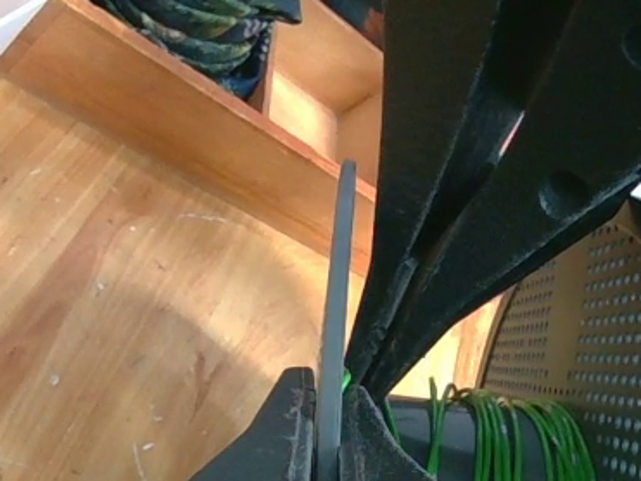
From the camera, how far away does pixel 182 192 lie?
312 mm

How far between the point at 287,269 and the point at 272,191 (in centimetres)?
4.0

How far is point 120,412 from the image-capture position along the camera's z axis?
0.254 meters

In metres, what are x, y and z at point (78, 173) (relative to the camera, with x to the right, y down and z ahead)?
(-0.089, -0.024, 0.279)

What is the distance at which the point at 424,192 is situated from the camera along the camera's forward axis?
0.135 meters

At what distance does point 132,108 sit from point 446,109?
0.607ft

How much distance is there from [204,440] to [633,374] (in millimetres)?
168

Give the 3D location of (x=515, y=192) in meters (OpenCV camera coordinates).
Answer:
(0.032, -0.008, 0.124)

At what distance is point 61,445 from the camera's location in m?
0.235

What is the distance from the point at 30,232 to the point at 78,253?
0.018 meters

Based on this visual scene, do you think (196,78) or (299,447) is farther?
(196,78)

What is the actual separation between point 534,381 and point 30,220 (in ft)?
0.571

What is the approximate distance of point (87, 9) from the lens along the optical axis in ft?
0.807

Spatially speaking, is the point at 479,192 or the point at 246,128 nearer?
the point at 479,192

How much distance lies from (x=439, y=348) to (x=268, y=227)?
0.126 metres

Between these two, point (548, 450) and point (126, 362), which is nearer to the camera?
point (548, 450)

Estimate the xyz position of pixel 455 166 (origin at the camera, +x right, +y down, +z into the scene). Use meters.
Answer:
(0.024, -0.013, 0.132)

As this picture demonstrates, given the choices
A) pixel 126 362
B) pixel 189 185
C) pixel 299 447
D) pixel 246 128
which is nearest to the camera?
pixel 299 447

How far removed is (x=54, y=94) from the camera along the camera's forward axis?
0.277 metres

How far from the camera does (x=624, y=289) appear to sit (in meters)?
0.165

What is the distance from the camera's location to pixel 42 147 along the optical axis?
0.272 m

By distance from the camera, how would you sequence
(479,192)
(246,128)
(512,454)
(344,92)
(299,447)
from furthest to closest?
(344,92) → (246,128) → (512,454) → (479,192) → (299,447)

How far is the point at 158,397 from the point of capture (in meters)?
0.267
